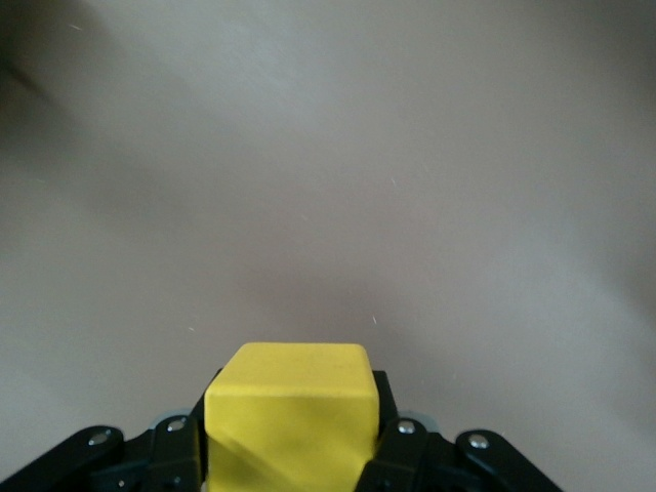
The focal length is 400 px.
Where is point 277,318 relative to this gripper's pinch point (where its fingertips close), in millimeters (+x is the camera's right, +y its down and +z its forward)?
(-46, 15, 259)

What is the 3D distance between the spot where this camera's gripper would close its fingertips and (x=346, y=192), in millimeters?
265

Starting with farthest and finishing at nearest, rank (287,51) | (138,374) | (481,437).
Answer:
1. (138,374)
2. (287,51)
3. (481,437)

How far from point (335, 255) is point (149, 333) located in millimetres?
219

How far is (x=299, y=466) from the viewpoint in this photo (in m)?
0.113

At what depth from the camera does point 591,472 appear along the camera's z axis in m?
0.452

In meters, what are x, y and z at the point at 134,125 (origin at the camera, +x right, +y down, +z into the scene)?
(-0.194, -0.121, 0.390)

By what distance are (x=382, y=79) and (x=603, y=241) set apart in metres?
0.282

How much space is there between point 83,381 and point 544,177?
539 mm

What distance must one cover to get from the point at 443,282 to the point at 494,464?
329 millimetres

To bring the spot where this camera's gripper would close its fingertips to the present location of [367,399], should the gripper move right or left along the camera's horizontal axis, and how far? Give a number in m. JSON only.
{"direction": "right", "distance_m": 0.021}

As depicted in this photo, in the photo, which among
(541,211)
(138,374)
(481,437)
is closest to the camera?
(481,437)

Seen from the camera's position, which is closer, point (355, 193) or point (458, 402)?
point (355, 193)

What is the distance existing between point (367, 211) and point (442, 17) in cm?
19.7

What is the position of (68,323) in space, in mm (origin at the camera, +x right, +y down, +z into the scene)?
(-283, 82, 424)

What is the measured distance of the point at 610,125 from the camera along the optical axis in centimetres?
38.9

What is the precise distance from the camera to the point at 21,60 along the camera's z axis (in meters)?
0.379

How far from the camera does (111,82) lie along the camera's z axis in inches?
15.07

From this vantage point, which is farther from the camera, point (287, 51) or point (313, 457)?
point (287, 51)

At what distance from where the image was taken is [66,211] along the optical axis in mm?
404

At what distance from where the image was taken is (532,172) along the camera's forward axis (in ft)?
1.303

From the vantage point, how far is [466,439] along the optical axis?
4.20 inches

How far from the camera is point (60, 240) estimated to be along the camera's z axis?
40.9cm

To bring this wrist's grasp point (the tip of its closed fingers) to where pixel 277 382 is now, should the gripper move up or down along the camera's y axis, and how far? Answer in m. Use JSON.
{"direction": "up", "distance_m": 0.020}

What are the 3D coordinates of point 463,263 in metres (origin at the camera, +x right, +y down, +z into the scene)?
(0.139, 0.017, 0.413)

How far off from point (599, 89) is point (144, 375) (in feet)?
1.823

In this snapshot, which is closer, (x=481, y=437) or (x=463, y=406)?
(x=481, y=437)
